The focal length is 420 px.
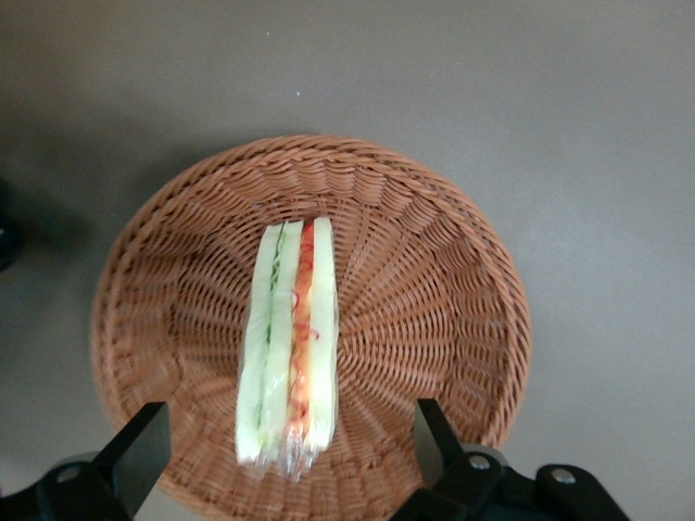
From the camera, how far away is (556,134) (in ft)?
1.000

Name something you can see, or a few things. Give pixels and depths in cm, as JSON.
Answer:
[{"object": "sandwich", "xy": [289, 347], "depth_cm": 23.2}]

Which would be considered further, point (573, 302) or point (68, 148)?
point (573, 302)

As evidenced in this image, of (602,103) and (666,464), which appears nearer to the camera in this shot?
(602,103)

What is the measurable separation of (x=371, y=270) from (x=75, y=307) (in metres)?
0.231

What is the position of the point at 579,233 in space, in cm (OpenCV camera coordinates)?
(17.5, -2.5, 32.0)

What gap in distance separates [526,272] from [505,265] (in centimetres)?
6.9

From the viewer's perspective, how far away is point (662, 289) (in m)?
0.330

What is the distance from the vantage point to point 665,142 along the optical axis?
30.8cm

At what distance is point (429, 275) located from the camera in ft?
1.016

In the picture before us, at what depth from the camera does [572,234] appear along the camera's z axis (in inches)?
12.61

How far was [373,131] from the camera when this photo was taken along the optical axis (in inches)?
11.88

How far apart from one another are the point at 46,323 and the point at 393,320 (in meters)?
0.270

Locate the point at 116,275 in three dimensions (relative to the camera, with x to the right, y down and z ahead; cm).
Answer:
(-14.8, 0.6, 26.6)

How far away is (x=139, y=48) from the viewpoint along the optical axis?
0.944 feet

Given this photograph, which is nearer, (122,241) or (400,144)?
(122,241)

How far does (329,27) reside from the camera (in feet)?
0.943

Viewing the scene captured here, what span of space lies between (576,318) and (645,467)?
0.510 feet
